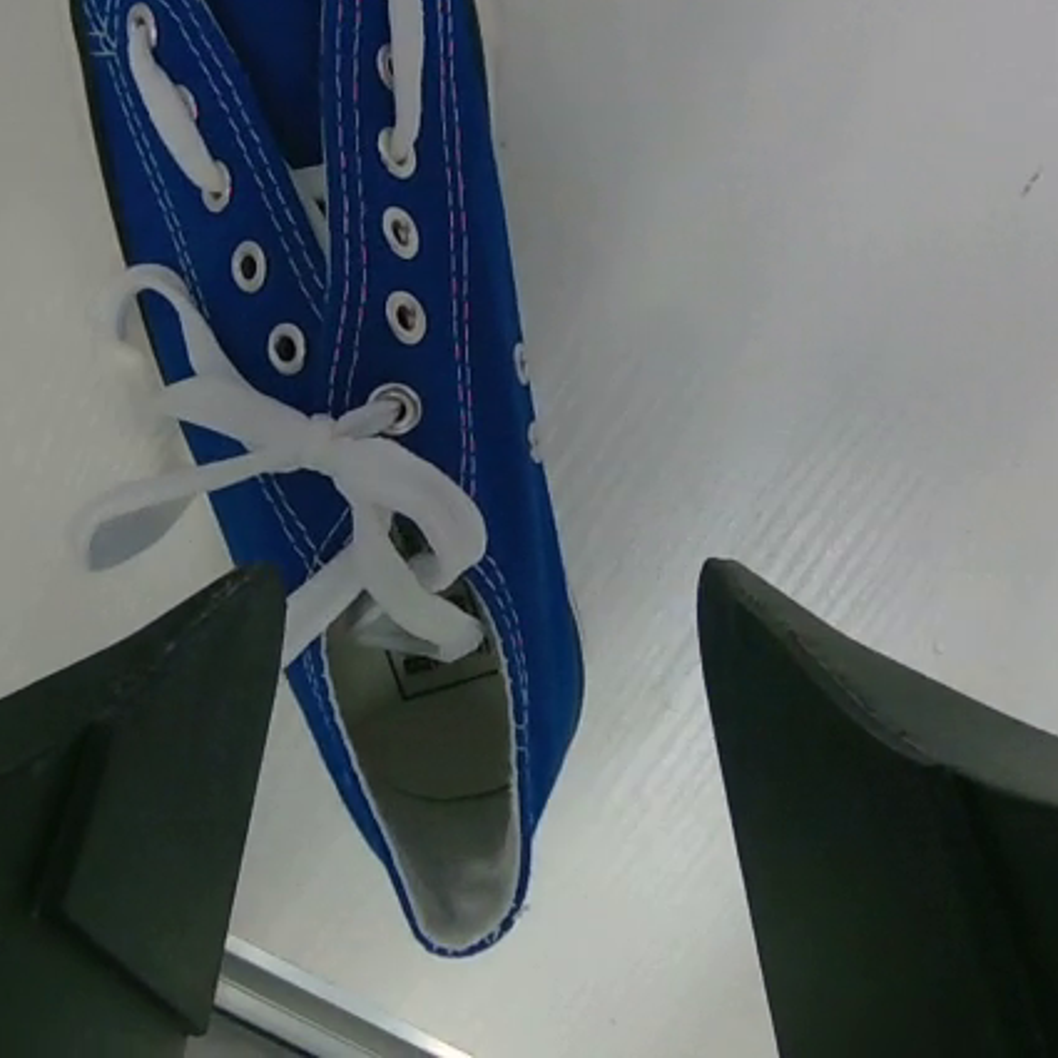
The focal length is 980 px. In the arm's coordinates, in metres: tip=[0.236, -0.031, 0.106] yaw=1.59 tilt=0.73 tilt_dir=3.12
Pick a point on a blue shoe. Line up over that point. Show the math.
Blue shoe: pixel (282, 51)
Spot straight below the gripper: (482, 533)
Gap right in the image ≈ -0.039 m
Gap up in the image ≈ 0.094 m
Image right, in the arm's axes = (cos(yaw), sin(yaw)) = (cos(1.59), sin(1.59)) = (-0.019, 1.000)
Image up, in the arm's axes = (-sin(yaw), cos(yaw)) = (-1.000, -0.019)
Move = gap right * image right + gap up * image up = -0.039 * (-0.019, 1.000) + 0.094 * (-1.000, -0.019) = (-0.093, -0.041) m
Goal = tip + move = (0.236, -0.031) + (-0.093, -0.041) = (0.143, -0.072) m
Length of the move = sqrt((-0.093)^2 + (-0.041)^2) = 0.102 m
Lined up before the move (within 0.02 m)? 0.102 >= 0.02, so no
